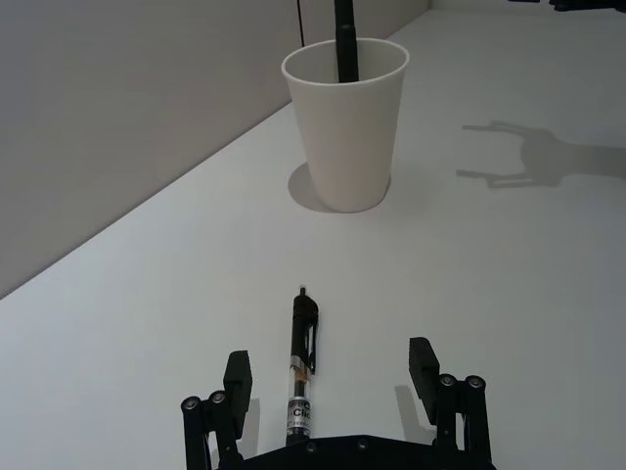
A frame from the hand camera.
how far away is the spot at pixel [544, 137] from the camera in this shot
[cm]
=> 37.3cm.
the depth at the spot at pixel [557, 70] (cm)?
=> 48.4cm.
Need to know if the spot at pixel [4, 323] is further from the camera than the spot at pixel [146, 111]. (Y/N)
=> N.
